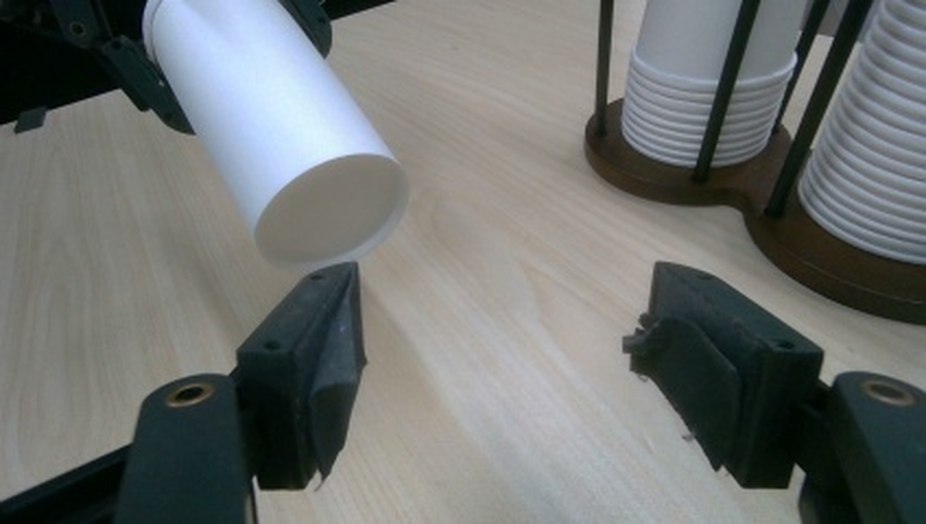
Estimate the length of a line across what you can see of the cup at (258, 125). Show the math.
Actual size ≈ 4.7 cm
Opposite edges: (210, 153), (337, 81)
Size in pixels = √((337 − 210)² + (153 − 81)²) = 146 px
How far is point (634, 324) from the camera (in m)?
0.193
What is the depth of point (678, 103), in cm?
22.5
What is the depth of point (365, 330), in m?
0.206
